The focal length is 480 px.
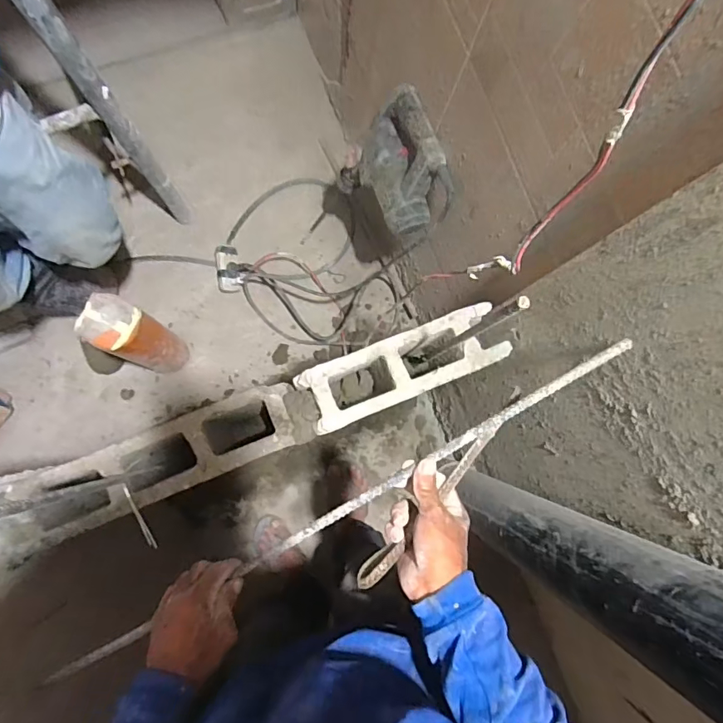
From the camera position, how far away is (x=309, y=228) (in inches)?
53.49

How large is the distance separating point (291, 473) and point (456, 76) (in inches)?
40.37

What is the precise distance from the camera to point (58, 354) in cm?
127.0

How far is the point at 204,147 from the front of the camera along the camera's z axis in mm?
1370

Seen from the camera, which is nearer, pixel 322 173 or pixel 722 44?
pixel 722 44

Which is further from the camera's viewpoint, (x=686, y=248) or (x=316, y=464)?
(x=316, y=464)

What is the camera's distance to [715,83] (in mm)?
350

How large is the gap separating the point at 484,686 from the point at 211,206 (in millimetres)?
1279

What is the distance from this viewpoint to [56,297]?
1047 mm

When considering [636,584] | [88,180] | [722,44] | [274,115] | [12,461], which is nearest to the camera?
[722,44]

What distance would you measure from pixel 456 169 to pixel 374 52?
1.241ft

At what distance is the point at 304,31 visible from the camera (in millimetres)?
1456

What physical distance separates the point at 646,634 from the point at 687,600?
0.056 meters

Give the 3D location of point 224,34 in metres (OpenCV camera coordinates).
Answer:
(-0.410, -0.981, 1.429)

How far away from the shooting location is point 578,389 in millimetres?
597

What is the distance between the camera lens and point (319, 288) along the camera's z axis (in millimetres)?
1344

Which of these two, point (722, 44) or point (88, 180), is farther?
point (88, 180)

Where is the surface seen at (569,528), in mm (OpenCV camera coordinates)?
(254, 205, 582)

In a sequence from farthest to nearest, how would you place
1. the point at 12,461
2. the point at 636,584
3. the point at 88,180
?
the point at 12,461 → the point at 88,180 → the point at 636,584

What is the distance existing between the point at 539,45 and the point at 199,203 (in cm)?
103.9

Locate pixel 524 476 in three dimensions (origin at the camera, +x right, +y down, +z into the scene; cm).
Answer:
(29.4, 20.7, 85.7)

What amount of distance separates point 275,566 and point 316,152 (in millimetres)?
1158

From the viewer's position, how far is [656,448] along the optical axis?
19.40 inches
